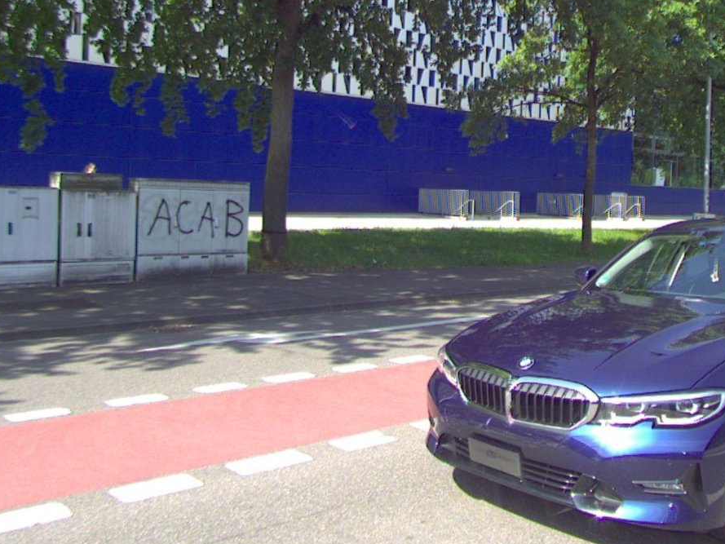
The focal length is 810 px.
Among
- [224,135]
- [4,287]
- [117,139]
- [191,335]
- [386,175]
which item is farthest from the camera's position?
[386,175]

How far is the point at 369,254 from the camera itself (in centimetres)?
1792

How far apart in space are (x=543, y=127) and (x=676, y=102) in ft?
57.2

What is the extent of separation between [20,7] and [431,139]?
23897 millimetres

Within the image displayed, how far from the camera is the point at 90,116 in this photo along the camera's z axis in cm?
2723

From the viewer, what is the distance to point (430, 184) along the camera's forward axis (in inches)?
1437

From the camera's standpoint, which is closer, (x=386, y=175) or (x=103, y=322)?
(x=103, y=322)

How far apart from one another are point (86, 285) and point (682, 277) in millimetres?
9664

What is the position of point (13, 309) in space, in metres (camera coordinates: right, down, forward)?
(-4.43, 0.44, 10.70)

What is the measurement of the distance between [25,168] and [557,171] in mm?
26110

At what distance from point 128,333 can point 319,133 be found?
23729mm

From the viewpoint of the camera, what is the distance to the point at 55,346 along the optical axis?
884 centimetres

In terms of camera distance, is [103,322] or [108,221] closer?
[103,322]

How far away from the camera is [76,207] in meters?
12.7

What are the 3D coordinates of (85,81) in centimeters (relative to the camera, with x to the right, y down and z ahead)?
(-913, -607, 2701)

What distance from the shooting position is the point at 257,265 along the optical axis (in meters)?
15.2

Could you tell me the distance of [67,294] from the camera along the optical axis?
1199 cm

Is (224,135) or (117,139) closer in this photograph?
(117,139)

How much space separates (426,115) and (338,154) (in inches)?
201

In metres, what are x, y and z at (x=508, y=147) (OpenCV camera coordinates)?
(7.27, -5.93, 39.37)

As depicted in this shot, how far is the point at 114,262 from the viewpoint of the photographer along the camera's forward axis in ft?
43.2

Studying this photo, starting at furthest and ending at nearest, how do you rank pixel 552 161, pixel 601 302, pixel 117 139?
pixel 552 161, pixel 117 139, pixel 601 302

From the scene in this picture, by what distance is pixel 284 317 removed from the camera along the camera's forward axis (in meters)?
11.2
